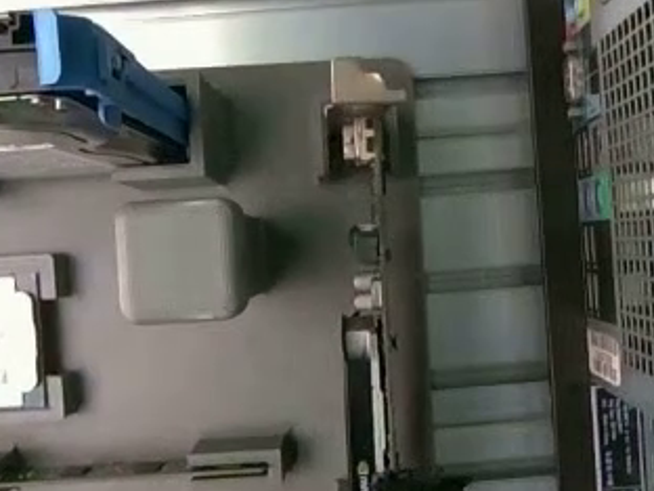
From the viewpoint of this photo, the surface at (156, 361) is 33.5 cm away.
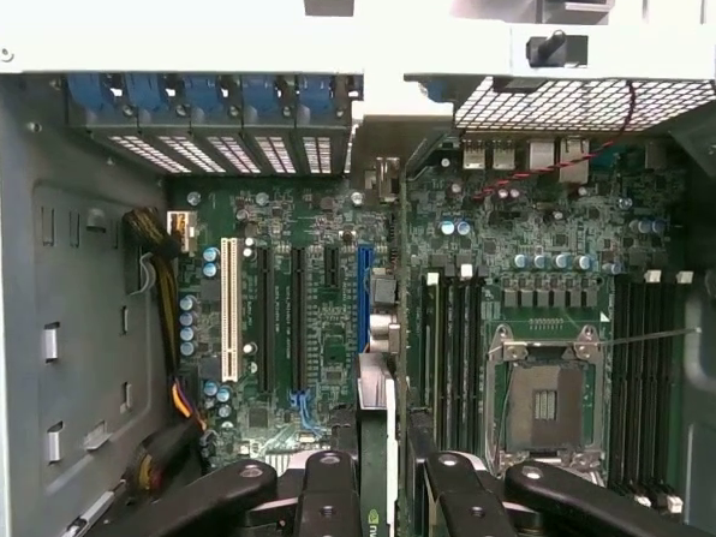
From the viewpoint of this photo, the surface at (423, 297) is 29.4 cm away.
